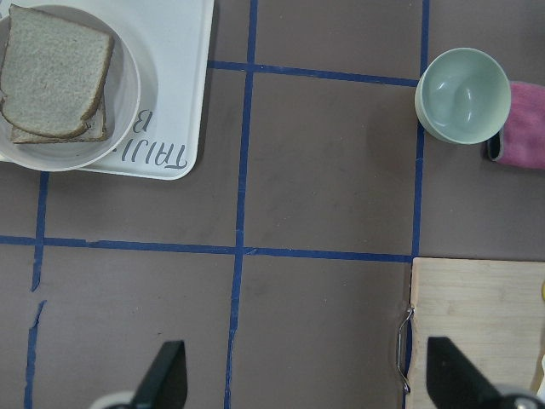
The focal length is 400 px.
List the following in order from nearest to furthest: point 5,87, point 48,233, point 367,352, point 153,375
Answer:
1. point 153,375
2. point 5,87
3. point 48,233
4. point 367,352

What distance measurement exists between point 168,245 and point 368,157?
0.936 ft

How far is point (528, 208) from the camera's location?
21.67 inches

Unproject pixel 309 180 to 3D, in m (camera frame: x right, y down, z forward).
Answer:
(0.046, -0.032, 0.520)

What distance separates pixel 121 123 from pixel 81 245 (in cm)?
16.0

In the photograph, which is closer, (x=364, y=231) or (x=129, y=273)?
(x=129, y=273)

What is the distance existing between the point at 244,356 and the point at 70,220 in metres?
0.278

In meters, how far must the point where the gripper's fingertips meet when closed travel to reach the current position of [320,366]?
0.394

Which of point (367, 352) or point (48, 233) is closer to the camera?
point (48, 233)

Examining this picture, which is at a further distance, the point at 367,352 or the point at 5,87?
the point at 367,352

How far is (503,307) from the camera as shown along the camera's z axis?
0.533 meters

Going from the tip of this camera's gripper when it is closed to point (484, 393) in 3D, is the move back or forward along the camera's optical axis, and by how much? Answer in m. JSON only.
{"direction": "back", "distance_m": 0.051}

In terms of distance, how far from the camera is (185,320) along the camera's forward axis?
1.648ft

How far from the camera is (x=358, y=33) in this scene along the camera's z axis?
1.736 ft

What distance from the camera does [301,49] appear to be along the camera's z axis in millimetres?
521

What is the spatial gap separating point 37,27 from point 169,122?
0.172 meters

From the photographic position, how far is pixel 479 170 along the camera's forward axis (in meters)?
0.544

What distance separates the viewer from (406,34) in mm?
535

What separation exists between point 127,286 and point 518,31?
630 millimetres

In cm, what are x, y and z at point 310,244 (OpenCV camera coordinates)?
(4.7, 5.2, 52.0)

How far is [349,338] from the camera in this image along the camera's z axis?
0.523 metres

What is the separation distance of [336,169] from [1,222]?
423 mm

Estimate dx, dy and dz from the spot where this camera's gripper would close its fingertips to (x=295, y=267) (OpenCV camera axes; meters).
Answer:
(0.017, 0.025, 0.357)

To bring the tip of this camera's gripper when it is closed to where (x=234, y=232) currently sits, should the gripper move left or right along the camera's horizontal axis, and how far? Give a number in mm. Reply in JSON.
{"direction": "left", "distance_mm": 63}

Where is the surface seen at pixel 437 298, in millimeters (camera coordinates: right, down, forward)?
(216, 125, 524)

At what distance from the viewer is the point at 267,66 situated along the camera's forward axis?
1.695 ft

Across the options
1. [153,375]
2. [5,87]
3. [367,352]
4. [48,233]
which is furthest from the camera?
[367,352]
